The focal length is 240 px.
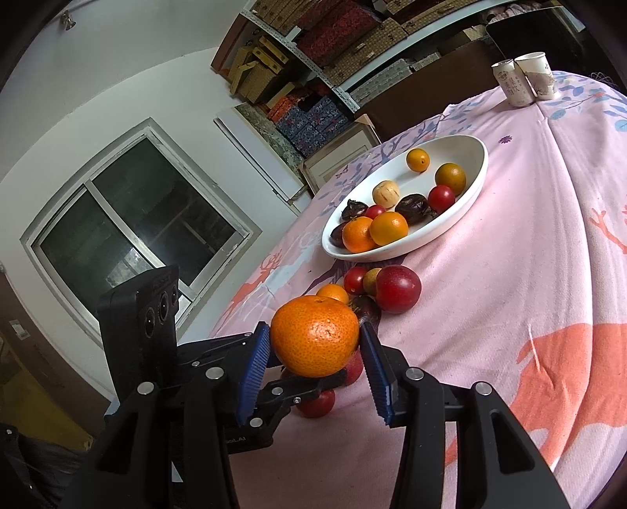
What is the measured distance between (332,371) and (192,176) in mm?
1619

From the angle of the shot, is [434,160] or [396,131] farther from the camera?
[396,131]

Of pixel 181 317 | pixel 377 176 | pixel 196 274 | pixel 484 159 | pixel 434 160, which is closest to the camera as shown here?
pixel 484 159

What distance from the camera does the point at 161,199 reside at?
1.241 metres

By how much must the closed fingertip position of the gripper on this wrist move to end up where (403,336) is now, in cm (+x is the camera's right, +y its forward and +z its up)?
(6.6, 4.3, -1.7)

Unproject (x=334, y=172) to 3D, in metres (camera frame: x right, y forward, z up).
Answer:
(0.124, 1.492, 0.618)

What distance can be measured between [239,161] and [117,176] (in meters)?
0.855

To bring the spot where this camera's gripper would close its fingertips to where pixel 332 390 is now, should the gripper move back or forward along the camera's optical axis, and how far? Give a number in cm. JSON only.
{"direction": "forward", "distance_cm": 3.7}

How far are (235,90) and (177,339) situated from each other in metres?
1.746

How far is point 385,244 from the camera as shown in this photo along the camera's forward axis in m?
0.244

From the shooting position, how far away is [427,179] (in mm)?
302

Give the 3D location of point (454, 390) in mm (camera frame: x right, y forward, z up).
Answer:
(52, 71, -47)

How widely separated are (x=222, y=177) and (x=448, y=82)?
141.8 centimetres

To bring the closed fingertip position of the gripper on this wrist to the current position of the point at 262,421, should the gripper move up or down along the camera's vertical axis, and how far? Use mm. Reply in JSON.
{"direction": "down", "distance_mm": 47}

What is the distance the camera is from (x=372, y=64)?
2.943ft

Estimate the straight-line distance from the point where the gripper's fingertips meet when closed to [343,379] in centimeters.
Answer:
5.0

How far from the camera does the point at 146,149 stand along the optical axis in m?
1.167

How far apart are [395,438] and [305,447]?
0.072m

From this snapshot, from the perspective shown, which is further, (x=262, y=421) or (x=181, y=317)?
(x=181, y=317)

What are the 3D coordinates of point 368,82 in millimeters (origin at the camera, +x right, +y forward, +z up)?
(293, 1032, 1027)

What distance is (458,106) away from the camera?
458 mm

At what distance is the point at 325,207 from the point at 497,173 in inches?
16.76

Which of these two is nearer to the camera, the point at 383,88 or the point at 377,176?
the point at 377,176

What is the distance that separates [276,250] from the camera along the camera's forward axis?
59.1 centimetres

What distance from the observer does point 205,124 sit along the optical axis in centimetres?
133.9

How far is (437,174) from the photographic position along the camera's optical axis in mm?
225

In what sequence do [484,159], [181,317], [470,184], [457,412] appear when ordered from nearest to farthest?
[457,412] → [484,159] → [470,184] → [181,317]
